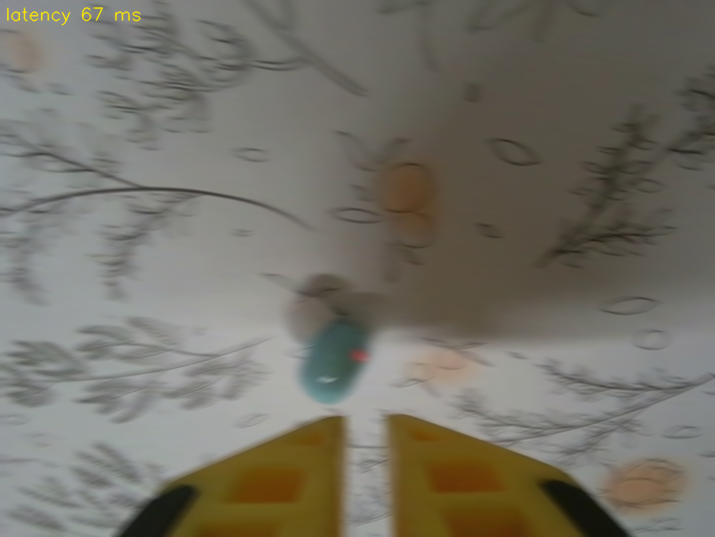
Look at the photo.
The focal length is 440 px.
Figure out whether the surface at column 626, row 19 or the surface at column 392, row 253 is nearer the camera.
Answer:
The surface at column 626, row 19.
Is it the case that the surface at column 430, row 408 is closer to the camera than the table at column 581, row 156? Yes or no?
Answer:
No.
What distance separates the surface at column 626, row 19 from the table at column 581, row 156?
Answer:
2.5 cm.
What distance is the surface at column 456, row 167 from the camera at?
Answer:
9.4 cm.
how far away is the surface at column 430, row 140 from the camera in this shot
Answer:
9.2 cm.
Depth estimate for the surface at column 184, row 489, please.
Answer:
6.2 cm.
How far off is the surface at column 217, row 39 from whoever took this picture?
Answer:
9.1 cm.
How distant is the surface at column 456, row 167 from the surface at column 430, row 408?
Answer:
6.7 cm.
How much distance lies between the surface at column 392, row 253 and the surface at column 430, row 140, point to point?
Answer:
2.7 cm.
